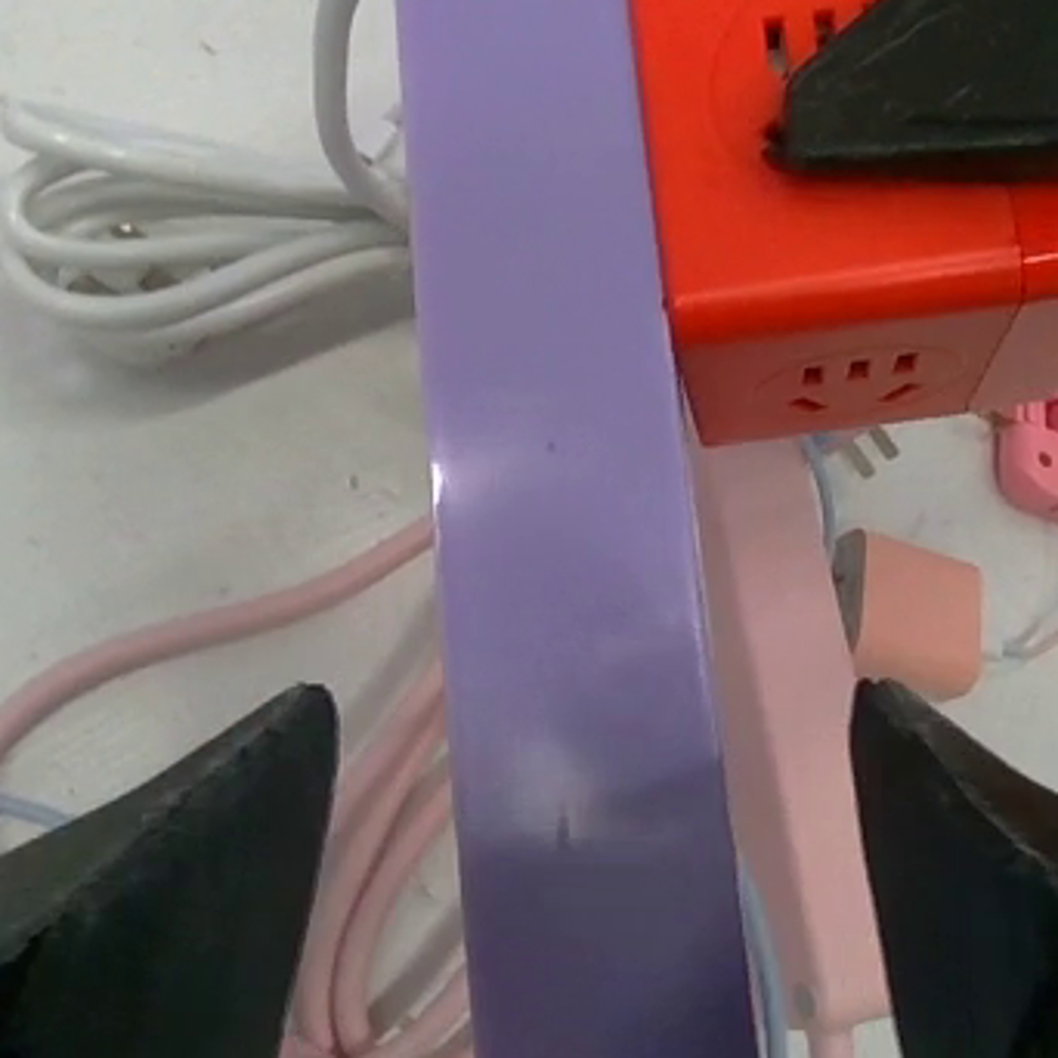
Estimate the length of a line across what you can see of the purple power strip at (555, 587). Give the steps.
Physical size ≈ 2.9 cm
Endpoints: (440, 599), (696, 573)
Size in the image = √((696 − 440)² + (599 − 573)²) = 257 px
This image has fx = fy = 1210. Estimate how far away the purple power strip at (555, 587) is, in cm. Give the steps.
Distance from the camera = focal length × physical size / size in the image = 1210 × 2.9 / 257 = 13.7 cm
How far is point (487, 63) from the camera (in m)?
0.151
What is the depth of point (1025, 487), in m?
0.409
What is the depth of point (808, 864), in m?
0.260
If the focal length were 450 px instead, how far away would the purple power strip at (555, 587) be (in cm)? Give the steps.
Distance from the camera = focal length × physical size / size in the image = 450 × 2.9 / 257 = 5.1 cm
